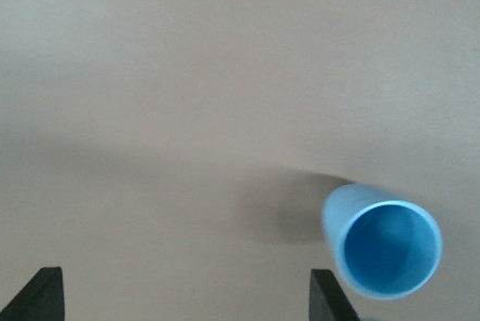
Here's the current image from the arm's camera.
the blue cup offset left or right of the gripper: right by 6.6 inches
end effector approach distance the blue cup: 8.3 inches
